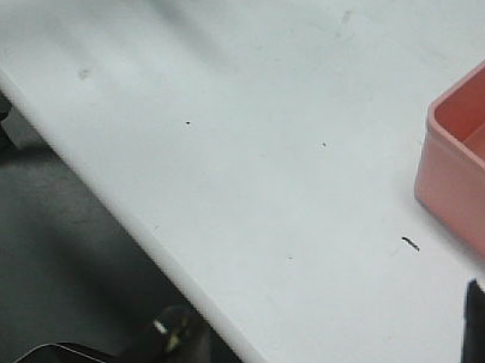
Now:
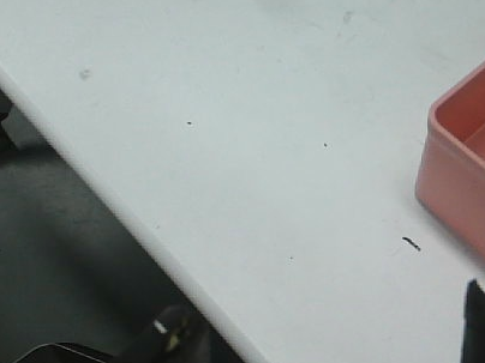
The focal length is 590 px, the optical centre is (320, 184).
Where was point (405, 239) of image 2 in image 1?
[404, 238]
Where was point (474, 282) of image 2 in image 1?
[474, 282]
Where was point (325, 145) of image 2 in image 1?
[324, 145]
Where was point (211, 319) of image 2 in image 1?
[210, 319]
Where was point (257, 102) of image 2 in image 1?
[256, 102]
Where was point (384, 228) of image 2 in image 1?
[383, 228]
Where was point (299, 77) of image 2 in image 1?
[298, 77]
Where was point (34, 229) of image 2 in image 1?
[33, 229]
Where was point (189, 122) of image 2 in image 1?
[187, 122]
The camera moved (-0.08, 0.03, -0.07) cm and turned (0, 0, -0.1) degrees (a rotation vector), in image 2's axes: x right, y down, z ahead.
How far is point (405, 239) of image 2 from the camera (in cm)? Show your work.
Match in image 1: (404, 238)
Lens distortion: small
With the camera's turn undone = (404, 238) rotated by (0, 0, 0.1) degrees = (404, 238)
Shift in x = 404 − 405 = -1 px, too small to triangulate
Depth by eye ≈ 42.8 cm
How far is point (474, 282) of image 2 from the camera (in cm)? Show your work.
Match in image 1: (474, 282)
Lens distortion: small
With the camera's turn undone = (474, 282) rotated by (0, 0, 0.1) degrees = (474, 282)
Shift in x = 474 − 474 = 0 px, too small to triangulate
Depth by eye ≈ 41.6 cm
